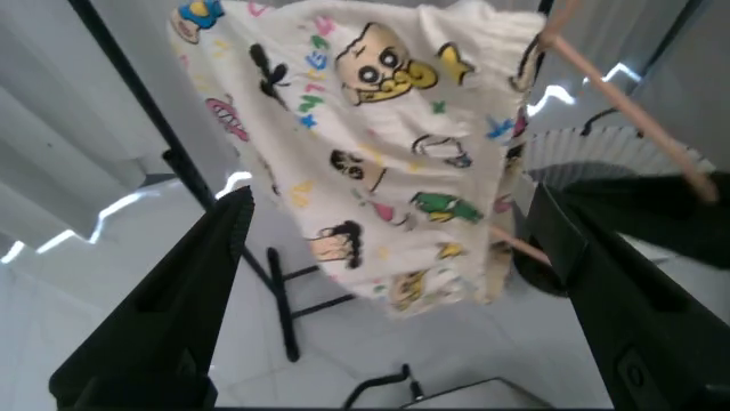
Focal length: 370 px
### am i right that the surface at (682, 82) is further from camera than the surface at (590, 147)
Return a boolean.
true

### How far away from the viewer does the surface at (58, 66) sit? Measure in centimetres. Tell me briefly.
Depth: 108.2 centimetres.

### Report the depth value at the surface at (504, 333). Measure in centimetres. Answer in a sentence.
I'd say 113.9 centimetres.

